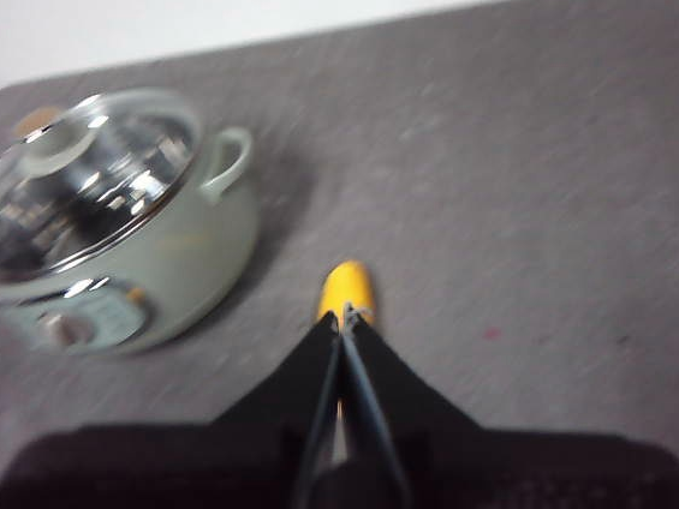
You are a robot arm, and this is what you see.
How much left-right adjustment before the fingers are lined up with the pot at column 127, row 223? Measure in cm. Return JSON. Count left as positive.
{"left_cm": 15.9}

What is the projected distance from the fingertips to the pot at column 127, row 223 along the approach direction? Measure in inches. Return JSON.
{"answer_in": 10.0}

